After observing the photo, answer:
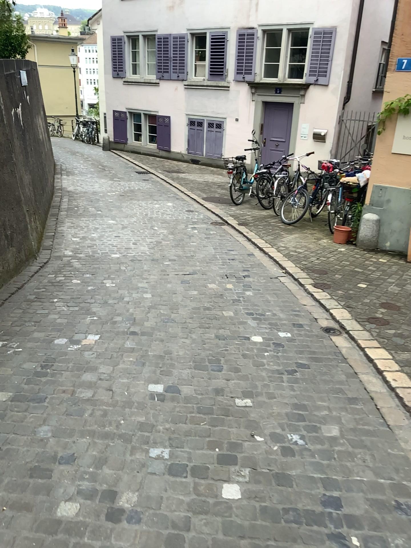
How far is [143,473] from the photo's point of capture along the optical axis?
6.91 feet

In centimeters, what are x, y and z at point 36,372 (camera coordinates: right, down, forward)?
(-108, 67, 291)

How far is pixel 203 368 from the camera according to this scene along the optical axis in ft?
10.3

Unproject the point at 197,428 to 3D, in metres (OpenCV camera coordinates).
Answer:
(-0.04, 0.87, 2.48)

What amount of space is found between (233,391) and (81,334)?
1.33 metres

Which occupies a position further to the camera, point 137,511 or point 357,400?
point 357,400

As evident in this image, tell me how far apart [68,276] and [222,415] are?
2726 mm

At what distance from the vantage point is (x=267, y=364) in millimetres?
3277

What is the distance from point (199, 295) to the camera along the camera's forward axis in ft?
14.8

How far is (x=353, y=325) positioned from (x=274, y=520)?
241cm

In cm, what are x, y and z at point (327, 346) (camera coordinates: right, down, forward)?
(98, 63, 362)

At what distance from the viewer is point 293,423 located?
8.50 ft

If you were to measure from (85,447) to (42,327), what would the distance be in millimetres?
1562

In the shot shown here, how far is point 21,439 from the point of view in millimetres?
2271

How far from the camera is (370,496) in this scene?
208cm

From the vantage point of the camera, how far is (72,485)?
1992mm

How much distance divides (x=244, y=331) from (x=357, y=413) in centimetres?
125

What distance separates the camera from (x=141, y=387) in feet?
9.27

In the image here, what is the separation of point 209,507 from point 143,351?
4.94ft
